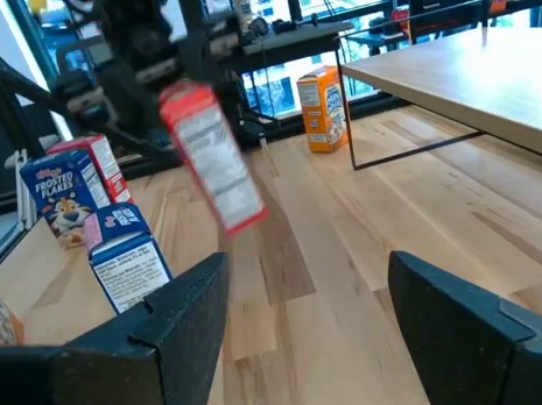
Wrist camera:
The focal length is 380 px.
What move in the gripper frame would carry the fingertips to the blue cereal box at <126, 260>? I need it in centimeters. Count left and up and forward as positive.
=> (10.4, -6.0, 11.0)
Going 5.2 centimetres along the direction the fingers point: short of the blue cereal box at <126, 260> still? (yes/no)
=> Yes.
